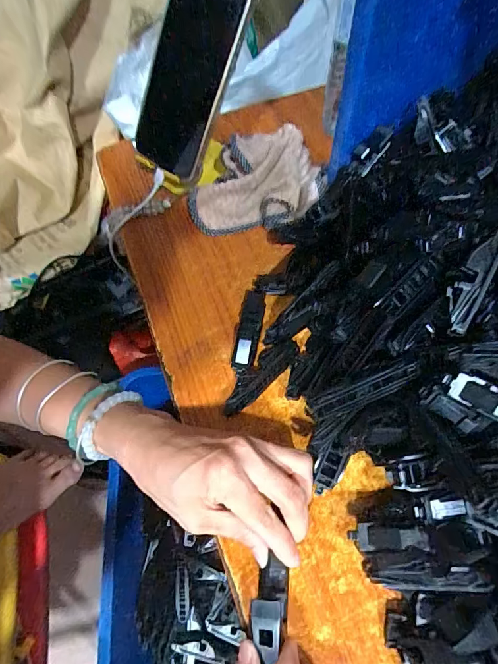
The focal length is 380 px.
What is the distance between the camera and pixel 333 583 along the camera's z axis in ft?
0.81

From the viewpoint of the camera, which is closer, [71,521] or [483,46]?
[483,46]

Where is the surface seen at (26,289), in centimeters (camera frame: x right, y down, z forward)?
(-39.7, -7.6, 67.1)

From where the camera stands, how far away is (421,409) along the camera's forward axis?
23.8 cm

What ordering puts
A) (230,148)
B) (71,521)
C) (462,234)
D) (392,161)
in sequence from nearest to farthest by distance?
(462,234)
(392,161)
(230,148)
(71,521)

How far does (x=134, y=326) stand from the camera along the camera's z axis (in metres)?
0.77

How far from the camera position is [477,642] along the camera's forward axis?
197 millimetres

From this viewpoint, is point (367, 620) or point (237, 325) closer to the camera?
point (367, 620)

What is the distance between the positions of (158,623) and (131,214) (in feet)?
1.88

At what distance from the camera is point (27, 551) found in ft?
1.68

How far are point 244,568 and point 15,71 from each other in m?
0.86

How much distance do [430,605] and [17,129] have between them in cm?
94.3

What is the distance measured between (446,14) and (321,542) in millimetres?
413

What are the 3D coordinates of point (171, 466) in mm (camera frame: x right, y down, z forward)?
(-48, 83, 232)

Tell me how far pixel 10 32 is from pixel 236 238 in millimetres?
623

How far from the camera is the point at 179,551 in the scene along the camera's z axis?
59.3 centimetres

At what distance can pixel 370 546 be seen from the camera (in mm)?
230

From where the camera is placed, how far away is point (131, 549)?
0.59 meters

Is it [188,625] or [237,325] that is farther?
[188,625]

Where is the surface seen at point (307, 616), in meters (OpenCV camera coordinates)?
(0.037, 0.180, 0.238)

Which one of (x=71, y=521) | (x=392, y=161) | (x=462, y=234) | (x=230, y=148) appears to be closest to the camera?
(x=462, y=234)

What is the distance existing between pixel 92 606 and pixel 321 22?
1.14 meters

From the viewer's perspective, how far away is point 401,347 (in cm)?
25.6
